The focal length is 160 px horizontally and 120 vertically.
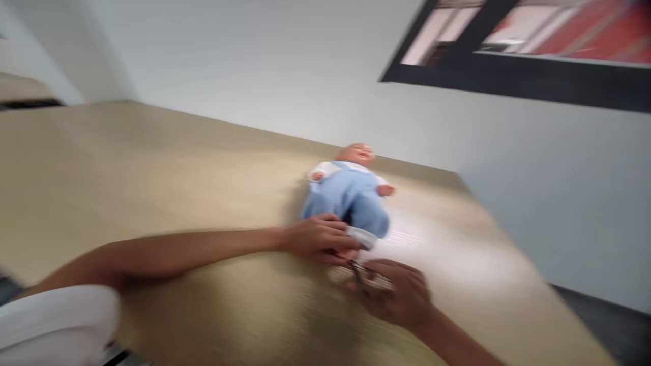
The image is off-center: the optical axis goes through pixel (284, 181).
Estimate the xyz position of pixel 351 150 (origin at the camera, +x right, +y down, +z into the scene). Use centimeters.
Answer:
(20.2, -12.5, 47.5)

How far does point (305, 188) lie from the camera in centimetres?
42.1

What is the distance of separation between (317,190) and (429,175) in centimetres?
55.7

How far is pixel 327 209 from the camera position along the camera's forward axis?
304mm

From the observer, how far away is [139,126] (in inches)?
25.11

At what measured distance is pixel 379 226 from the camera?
0.281 meters

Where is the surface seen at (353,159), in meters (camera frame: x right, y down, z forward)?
(0.201, -0.091, 0.466)

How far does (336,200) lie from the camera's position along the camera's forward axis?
0.311 meters

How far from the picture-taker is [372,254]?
632mm

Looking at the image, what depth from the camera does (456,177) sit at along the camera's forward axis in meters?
0.611

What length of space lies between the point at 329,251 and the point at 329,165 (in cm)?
28.9

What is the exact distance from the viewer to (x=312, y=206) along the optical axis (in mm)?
313

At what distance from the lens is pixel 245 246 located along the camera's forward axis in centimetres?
24.6

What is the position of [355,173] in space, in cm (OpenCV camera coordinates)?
(17.3, -3.0, 38.8)
